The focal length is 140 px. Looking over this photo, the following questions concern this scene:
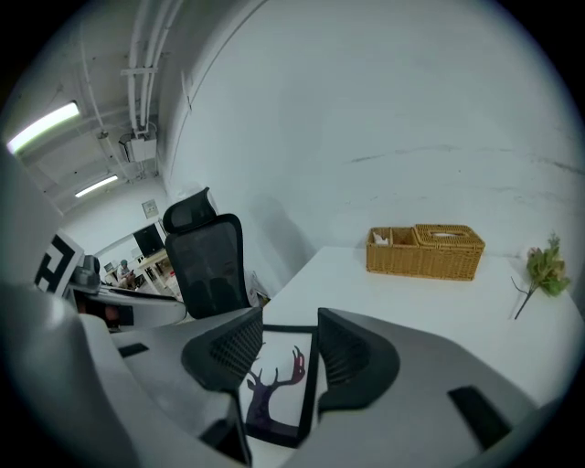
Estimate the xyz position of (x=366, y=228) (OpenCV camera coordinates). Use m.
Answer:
(0.263, -0.033, 0.455)

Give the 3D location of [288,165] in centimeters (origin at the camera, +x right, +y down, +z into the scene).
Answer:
(-1.9, -30.7, 54.4)

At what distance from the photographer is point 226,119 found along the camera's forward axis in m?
0.635

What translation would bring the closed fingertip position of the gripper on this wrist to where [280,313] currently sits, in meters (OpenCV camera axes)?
(-0.023, 0.123, 0.191)

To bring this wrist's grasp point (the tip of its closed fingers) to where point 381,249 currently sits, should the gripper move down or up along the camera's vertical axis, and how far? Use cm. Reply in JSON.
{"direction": "up", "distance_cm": 2.4}

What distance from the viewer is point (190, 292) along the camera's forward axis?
60.6cm

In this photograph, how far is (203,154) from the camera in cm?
96.3

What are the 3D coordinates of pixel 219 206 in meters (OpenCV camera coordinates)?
(-0.646, -0.286, 1.123)

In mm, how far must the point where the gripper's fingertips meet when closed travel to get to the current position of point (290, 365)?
171

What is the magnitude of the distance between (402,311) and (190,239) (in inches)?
32.30

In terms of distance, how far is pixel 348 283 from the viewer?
0.334 m

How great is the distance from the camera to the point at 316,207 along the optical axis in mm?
550

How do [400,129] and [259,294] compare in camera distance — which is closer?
[400,129]

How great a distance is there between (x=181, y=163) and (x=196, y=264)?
1800 millimetres

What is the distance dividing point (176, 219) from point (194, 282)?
0.333 meters

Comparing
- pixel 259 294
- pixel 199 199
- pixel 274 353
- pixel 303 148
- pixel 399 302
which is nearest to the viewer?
pixel 274 353

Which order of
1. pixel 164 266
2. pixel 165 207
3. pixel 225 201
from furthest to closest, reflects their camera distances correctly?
pixel 165 207, pixel 164 266, pixel 225 201

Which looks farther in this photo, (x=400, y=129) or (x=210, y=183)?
(x=210, y=183)

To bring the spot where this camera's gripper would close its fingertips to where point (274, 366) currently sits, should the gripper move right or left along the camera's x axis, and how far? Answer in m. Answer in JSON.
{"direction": "left", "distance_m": 0.023}

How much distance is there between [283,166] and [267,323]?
0.575 meters

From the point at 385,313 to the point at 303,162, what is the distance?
54.1cm

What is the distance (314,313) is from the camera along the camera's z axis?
0.907 ft

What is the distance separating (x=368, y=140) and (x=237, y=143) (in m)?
0.689

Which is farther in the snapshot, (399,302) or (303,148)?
(303,148)

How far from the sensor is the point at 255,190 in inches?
29.07

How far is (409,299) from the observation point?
0.744 ft

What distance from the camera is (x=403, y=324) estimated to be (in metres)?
0.188
